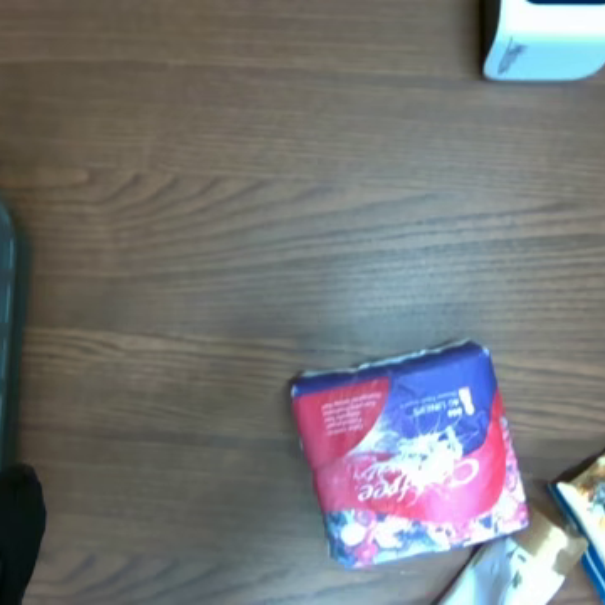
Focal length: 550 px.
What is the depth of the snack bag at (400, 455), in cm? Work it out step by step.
Actual size ≈ 13.0 cm
Edges: (314, 476), (509, 430)
Size in pixels = √((509 - 314)² + (476 - 430)²) = 200 px
Distance from the camera = focal length × actual size / size in pixels = 550 × 13.0 / 200 = 35.8 cm
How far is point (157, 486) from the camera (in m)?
0.403
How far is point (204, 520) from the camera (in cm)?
40.1
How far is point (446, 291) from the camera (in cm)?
41.3
